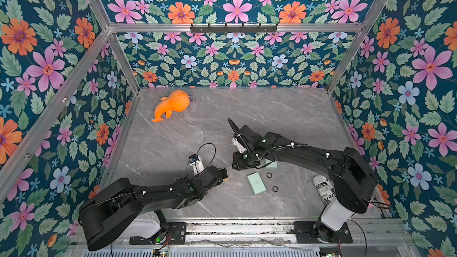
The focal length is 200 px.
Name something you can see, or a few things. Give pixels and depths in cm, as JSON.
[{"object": "orange plush toy", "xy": [178, 100], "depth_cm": 108.3}]
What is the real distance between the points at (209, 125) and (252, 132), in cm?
41.5
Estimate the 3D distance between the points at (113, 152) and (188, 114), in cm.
42.1
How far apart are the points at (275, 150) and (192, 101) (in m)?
0.658
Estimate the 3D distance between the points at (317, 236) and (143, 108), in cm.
99.8
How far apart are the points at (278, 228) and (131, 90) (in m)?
1.061
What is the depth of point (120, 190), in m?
0.457
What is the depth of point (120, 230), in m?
0.439
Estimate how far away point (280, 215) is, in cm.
80.3
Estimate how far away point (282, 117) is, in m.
1.102
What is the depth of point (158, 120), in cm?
107.2
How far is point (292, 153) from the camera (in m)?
0.555
